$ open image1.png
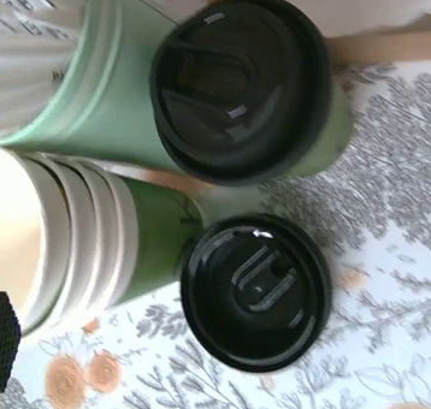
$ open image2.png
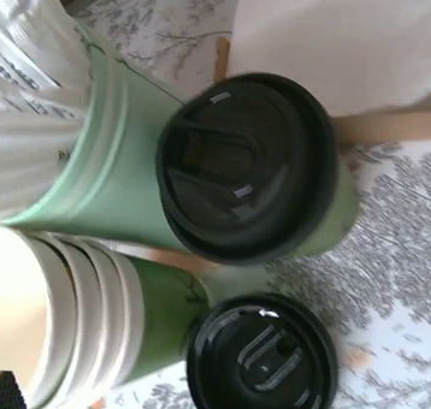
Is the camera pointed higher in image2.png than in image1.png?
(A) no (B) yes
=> B
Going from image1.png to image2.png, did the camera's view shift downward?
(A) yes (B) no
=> B
